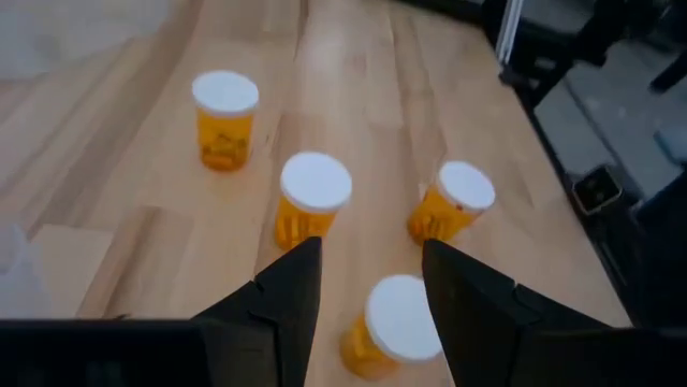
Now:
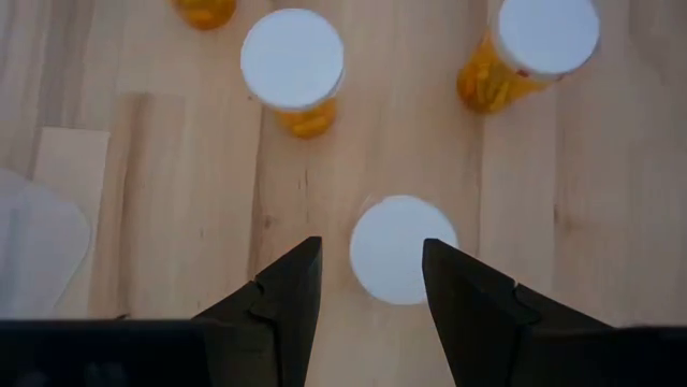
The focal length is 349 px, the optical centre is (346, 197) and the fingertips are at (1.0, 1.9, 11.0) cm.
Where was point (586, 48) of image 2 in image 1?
[491, 198]
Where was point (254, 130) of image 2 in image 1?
[255, 242]
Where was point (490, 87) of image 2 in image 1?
[432, 227]
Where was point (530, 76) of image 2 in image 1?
[463, 210]
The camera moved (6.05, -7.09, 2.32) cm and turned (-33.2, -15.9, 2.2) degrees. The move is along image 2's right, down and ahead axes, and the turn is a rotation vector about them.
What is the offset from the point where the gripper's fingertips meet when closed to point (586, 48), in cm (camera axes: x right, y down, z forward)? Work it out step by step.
Match in image 1: (491, 198)
Lens distortion: small
Without the rotation = (491, 198) rotated by (33.2, 15.9, -2.2) degrees = (674, -69)
Parallax in y = -69 − 48 = -117 px
Pixels from centre = -69 − 197 = -266 px
Depth = (focal length × move down − pixels from centre × move ahead) ÷ parallax = (349 × (-7.09) − (-266) × 2.32) ÷ (-117) = (-2474.41 − (-617.12)) ÷ (-117) = -1857.29 ÷ (-117) = 15.9 cm
Right of the camera ≈ 11.2 cm
Down from the camera ≈ -6.8 cm
Offset = (right, down, depth) − fingertips = (11.2, -6.8, 15.9) − (1.0, 1.9, 11.0) = (10.2, -8.7, 4.9) cm
If I closed now, would that point be between the fingertips? no
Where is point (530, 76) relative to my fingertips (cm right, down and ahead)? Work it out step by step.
Match in image 1: (463, 210)
Lens distortion: small
Without the rotation = (463, 210) rotated by (33.2, 15.9, -2.2) degrees = (621, -42)
Parallax in y = -42 − 76 = -118 px
Pixels from centre = -42 − 197 = -239 px
Depth = (focal length × move down − pixels from centre × move ahead) ÷ parallax = (349 × (-7.09) − (-239) × 2.32) ÷ (-118) = (-2474.41 − (-554.48)) ÷ (-118) = -1919.93 ÷ (-118) = 16.3 cm
Right of the camera = (x − centre x) × depth ÷ focal length = (530 − 346) × 16.3 ÷ 349 = 8.6 cm
Down from the camera = (y − centre y) × depth ÷ focal length = (76 − 197) × 16.3 ÷ 349 = -5.7 cm
Offset = (right, down, depth) − fingertips = (8.6, -5.7, 16.3) − (1.0, 1.9, 11.0) = (7.6, -7.6, 5.3) cm
If I closed now, would that point be between the fingertips? no
